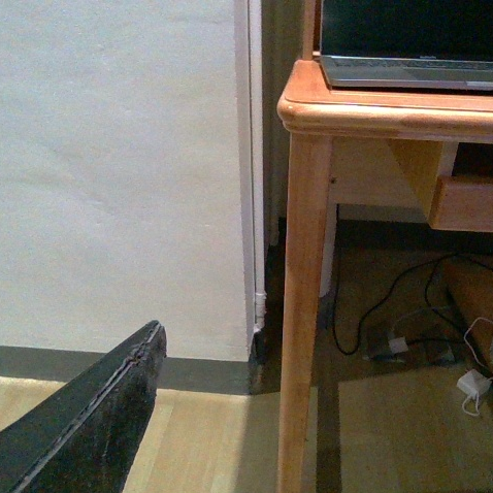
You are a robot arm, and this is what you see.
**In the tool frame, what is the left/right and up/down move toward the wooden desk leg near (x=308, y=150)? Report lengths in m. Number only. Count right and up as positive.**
0.007, -0.033

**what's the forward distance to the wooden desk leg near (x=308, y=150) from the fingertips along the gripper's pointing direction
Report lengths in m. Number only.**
0.280

